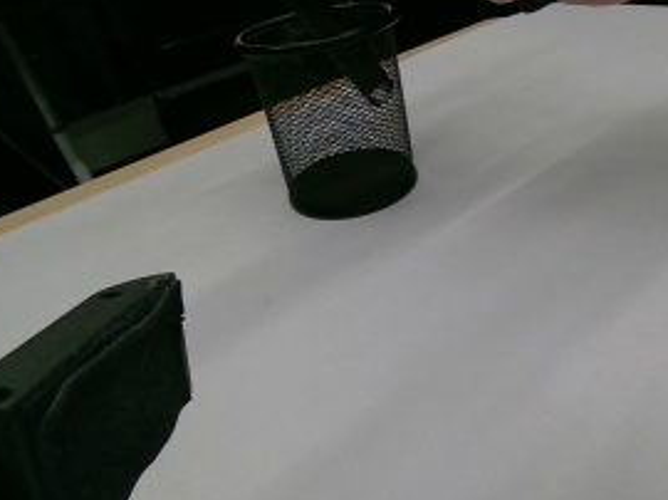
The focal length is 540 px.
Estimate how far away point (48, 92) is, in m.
1.365
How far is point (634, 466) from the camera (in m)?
0.170
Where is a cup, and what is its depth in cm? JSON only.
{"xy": [335, 112], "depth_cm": 28.7}
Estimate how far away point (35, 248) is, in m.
0.346
